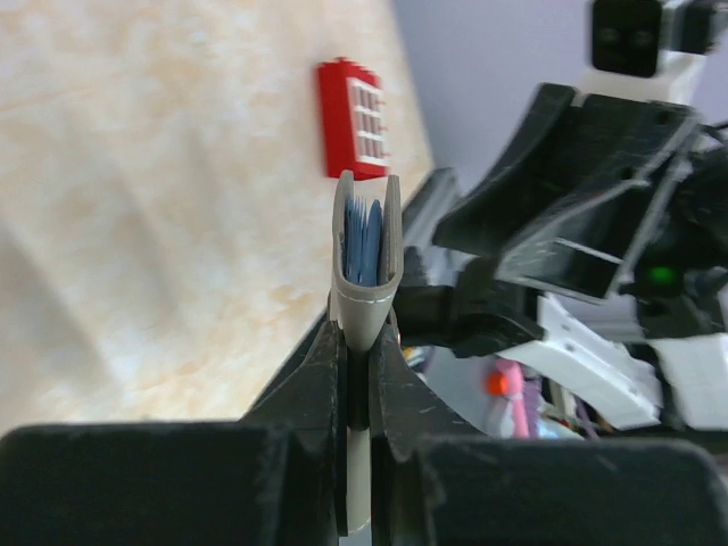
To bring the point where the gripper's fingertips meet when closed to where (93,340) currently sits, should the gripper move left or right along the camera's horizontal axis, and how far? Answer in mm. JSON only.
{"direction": "left", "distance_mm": 132}

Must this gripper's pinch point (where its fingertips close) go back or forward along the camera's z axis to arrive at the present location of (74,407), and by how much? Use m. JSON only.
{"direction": "forward", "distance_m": 0.081}

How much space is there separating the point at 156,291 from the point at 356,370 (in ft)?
0.66

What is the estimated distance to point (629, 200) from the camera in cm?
23.8

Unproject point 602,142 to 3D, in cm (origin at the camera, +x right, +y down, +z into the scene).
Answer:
(12.2, -6.7, 25.2)

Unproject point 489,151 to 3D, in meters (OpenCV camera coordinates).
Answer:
(0.181, -0.175, 0.710)

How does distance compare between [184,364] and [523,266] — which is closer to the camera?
[523,266]

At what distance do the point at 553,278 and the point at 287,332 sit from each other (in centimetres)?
21.0

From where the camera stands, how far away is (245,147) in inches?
13.64

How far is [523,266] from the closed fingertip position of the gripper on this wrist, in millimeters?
101

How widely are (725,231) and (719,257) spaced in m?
0.03

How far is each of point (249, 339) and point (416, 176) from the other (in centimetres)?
36.0

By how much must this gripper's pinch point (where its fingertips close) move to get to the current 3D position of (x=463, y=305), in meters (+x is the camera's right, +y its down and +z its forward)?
(0.091, 0.010, 0.294)

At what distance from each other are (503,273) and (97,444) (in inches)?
7.60

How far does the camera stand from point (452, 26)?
0.62 m

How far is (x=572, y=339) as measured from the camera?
444 mm

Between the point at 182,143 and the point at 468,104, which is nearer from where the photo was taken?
the point at 182,143

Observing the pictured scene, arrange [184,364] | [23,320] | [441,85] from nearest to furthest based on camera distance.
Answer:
1. [23,320]
2. [184,364]
3. [441,85]

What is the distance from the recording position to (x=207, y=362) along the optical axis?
30.4cm

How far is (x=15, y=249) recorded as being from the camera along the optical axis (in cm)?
21.2

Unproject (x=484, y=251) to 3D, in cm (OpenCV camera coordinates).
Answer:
(6.2, -1.1, 25.6)

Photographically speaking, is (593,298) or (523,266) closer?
(523,266)

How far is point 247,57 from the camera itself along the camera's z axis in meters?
0.35

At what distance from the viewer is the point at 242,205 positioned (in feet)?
1.12

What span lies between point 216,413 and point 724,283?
348mm

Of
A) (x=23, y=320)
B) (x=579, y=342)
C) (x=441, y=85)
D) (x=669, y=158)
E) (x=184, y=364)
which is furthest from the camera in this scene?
(x=441, y=85)

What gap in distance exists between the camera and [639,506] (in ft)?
0.10
